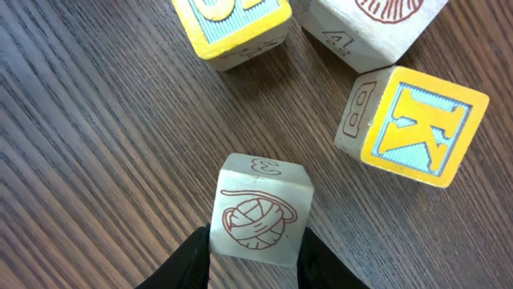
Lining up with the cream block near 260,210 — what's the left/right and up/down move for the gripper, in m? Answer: right by 0.002, up by 0.016
